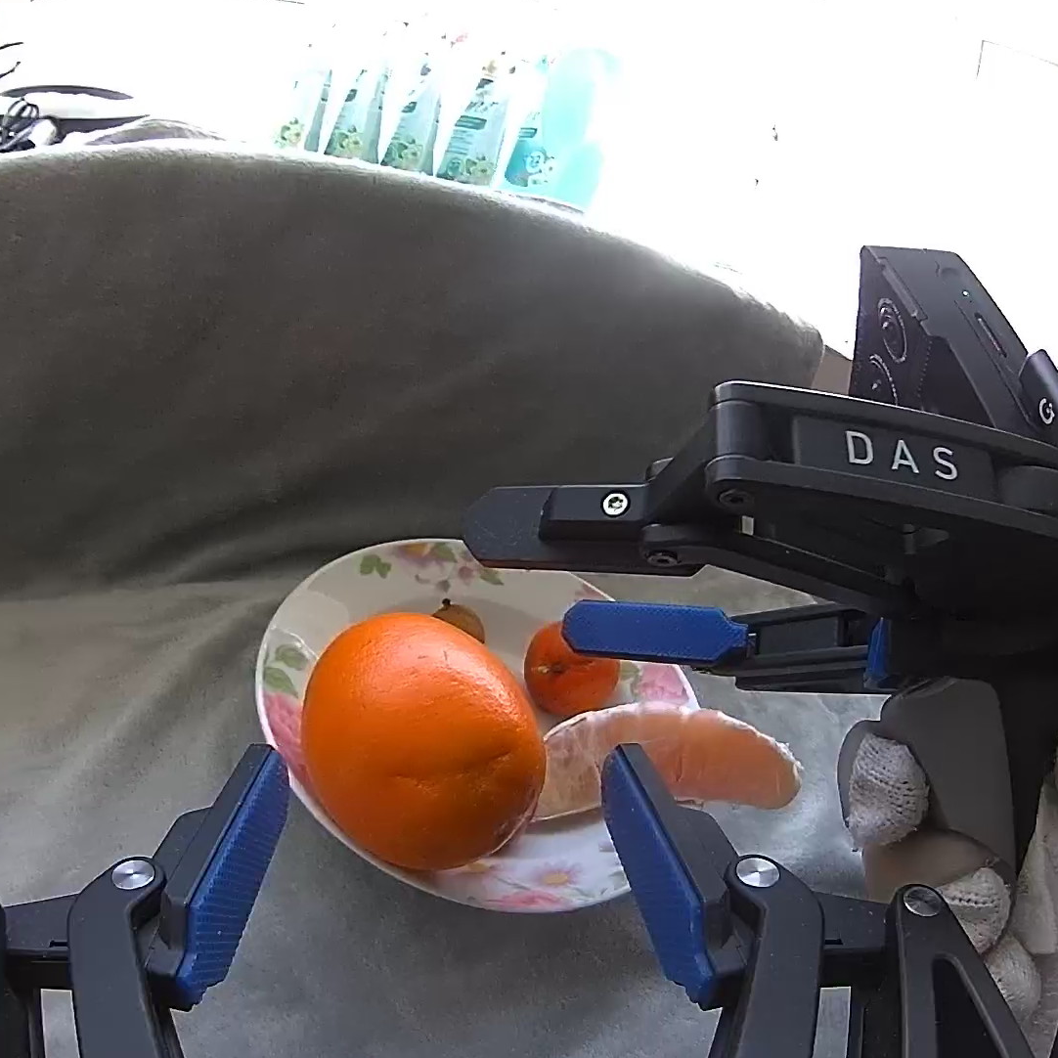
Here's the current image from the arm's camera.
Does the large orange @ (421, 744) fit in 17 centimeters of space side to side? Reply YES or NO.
YES

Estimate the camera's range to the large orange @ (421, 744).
around 13.8 centimeters

